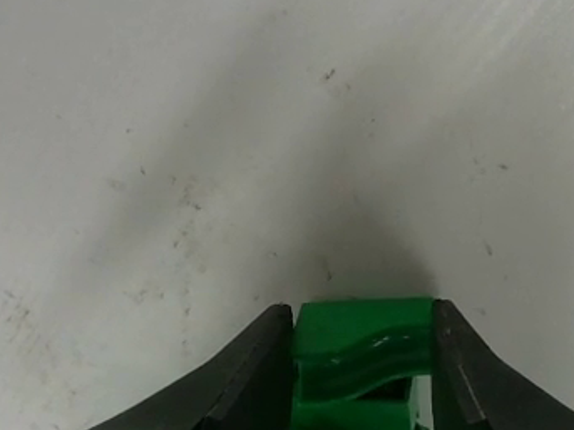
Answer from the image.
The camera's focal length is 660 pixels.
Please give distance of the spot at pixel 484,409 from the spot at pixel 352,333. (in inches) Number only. 2.5
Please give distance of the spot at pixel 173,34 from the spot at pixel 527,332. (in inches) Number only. 4.0
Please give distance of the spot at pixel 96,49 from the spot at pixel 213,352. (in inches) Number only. 3.1
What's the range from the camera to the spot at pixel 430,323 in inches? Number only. 5.4
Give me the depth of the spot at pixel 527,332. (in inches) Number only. 5.9
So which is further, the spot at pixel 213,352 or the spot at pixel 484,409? spot at pixel 213,352
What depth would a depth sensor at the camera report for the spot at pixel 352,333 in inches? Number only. 5.7
